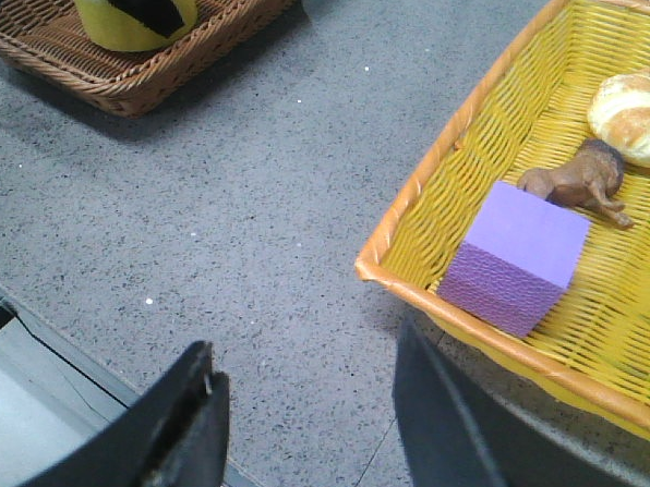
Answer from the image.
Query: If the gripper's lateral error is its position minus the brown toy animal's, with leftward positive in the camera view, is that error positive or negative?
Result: Positive
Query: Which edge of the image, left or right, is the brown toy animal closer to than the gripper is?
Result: Right
